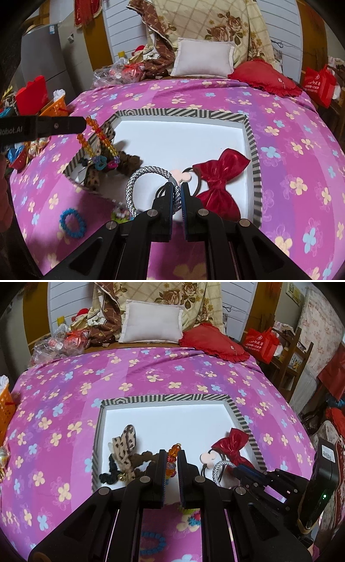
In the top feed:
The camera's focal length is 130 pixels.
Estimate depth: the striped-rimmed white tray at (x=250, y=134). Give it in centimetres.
Roughly 20.8 cm.
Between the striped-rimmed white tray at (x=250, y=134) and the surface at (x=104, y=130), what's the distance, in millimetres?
About 267 mm.
